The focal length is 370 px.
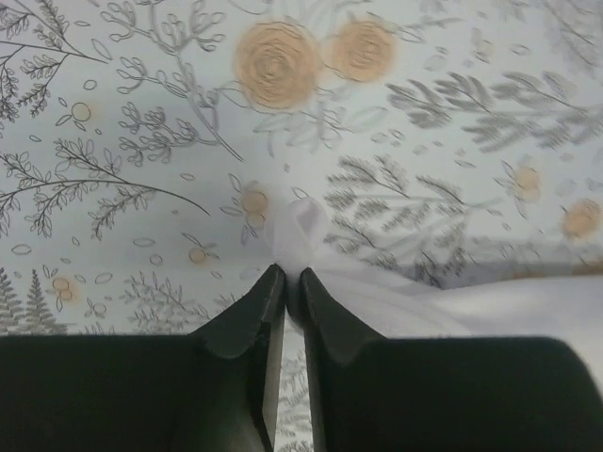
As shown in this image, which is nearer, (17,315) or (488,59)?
(488,59)

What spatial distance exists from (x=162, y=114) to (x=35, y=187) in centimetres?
7.8

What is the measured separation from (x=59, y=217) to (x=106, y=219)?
2.5 cm

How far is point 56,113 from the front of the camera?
0.179 metres

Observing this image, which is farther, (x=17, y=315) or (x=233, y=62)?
(x=17, y=315)

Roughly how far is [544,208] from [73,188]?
0.243 metres

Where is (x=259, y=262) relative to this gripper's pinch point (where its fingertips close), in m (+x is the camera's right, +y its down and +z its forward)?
(-0.017, 0.000, 0.048)

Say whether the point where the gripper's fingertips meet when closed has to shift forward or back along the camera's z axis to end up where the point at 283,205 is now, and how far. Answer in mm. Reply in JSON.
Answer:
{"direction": "forward", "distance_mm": 40}

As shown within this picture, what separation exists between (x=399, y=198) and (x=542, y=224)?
0.077 metres

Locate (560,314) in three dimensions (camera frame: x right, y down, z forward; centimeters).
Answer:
(13.1, 4.2, 18.0)

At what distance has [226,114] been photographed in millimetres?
178

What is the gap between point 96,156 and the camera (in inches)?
7.24

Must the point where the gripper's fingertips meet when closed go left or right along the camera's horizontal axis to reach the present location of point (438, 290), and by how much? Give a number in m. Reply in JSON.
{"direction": "right", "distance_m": 0.074}

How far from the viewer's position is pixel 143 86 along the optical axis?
0.175m

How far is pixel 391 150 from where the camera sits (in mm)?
182

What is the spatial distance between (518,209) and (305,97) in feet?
0.405

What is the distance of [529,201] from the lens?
188mm

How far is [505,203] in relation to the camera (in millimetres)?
189

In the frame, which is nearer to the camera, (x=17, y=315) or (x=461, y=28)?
(x=461, y=28)

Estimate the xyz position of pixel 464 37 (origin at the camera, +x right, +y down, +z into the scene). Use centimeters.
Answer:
(7.9, -8.9, 16.9)

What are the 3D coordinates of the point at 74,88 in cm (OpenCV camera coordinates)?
(-10.5, -6.8, 17.6)

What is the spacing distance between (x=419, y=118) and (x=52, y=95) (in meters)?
0.178

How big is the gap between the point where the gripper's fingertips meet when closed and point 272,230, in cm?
4.8

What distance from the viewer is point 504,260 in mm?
197

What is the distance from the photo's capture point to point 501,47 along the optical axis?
0.170 m
